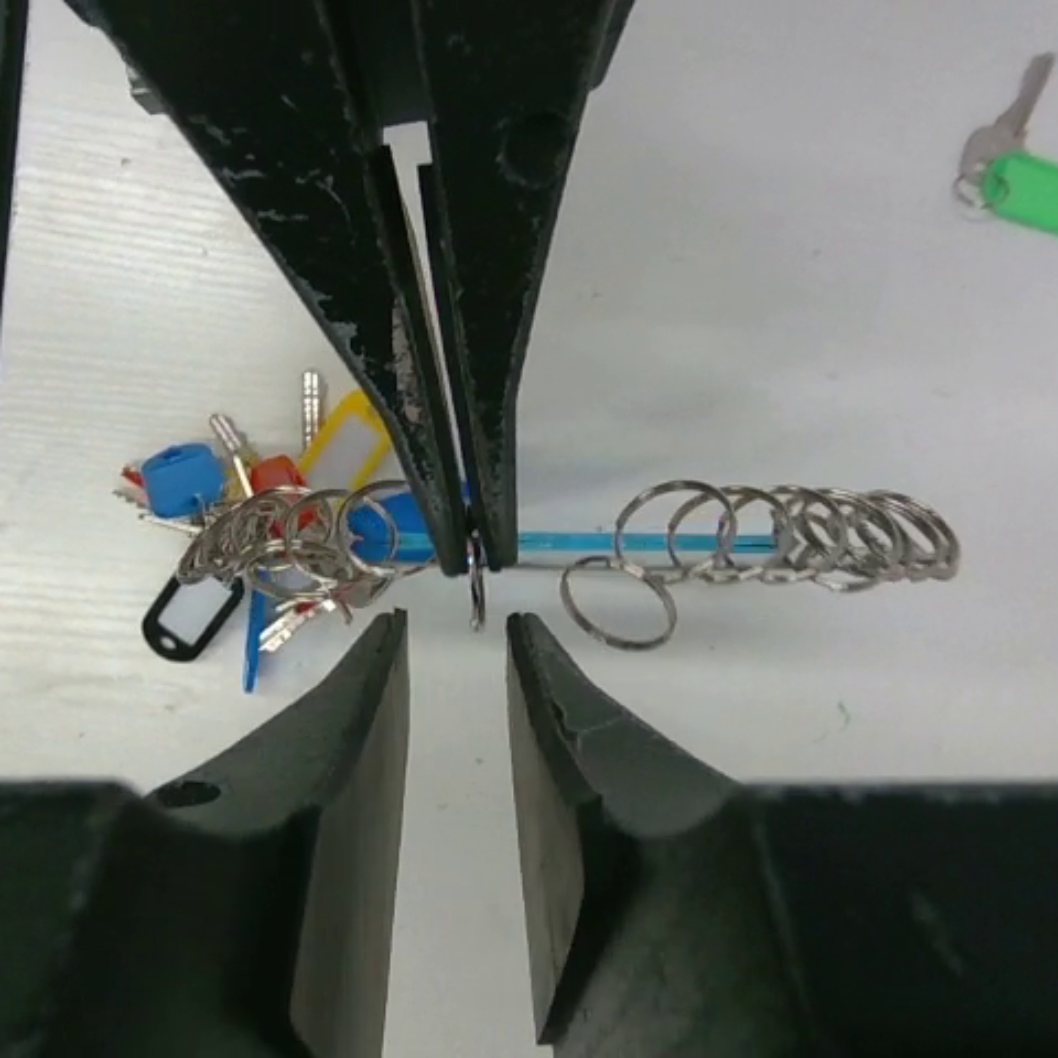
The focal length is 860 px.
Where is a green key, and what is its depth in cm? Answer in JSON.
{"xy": [1034, 192], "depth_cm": 30.2}
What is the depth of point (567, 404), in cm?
29.4
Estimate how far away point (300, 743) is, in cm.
8.9
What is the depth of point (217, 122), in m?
0.085
